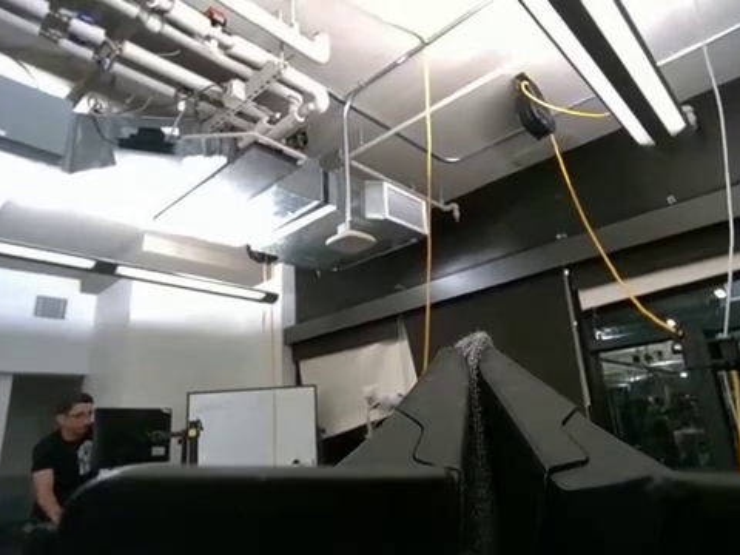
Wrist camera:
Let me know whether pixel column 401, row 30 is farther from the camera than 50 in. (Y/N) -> Y
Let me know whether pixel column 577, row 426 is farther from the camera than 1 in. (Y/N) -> Y
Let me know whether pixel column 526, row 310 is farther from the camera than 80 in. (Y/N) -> Y
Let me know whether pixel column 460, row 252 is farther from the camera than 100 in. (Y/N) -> Y
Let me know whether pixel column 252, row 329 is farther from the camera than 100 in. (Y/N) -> Y
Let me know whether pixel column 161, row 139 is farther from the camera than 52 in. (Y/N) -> Y
